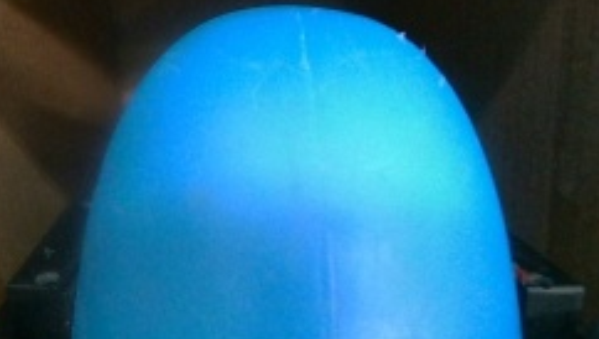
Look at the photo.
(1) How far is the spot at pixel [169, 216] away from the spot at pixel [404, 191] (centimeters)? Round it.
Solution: 3 centimeters
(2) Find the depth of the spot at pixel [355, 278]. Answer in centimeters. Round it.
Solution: 6 centimeters
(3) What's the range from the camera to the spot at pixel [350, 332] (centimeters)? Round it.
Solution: 6 centimeters
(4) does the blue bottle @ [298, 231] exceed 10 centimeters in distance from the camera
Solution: No
